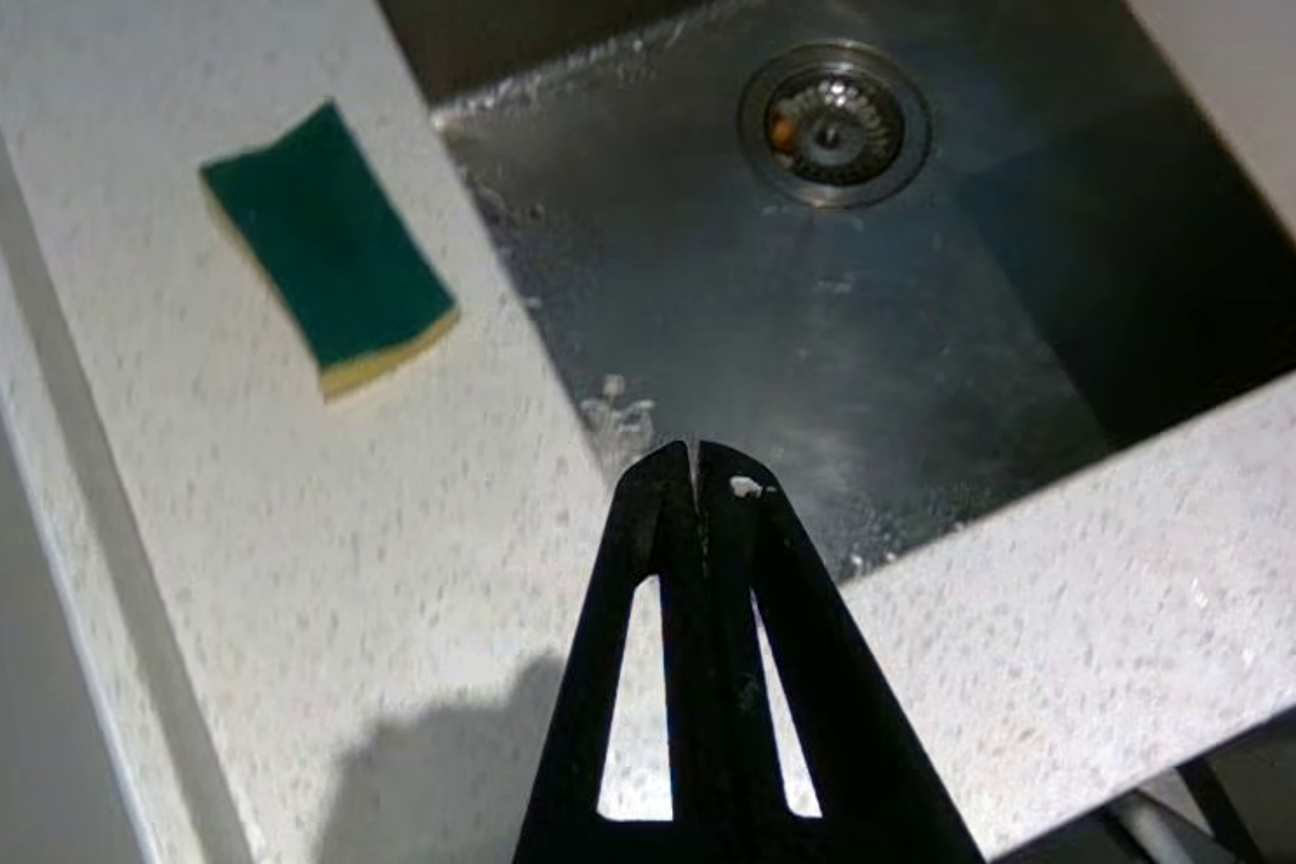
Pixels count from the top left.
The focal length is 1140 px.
**Question:** Could you tell me the width of the sponge? No need to be exact.
**Answer:** Probably around 5 cm.

**Question:** Along the viewing direction, how far away is the sponge? No need to be exact.
**Answer:** It's about 42 cm away.

